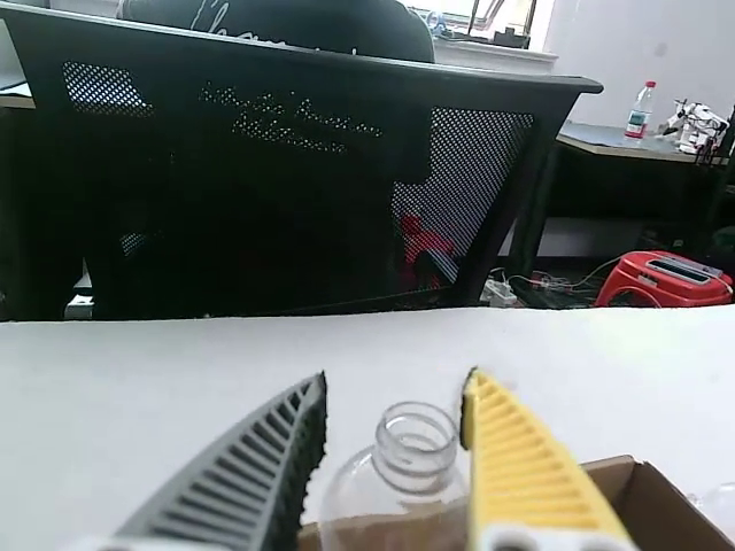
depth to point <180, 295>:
52.8 cm
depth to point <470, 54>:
186.7 cm
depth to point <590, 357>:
37.8 cm
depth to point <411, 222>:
51.2 cm
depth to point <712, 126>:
168.4 cm
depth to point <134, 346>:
32.4 cm
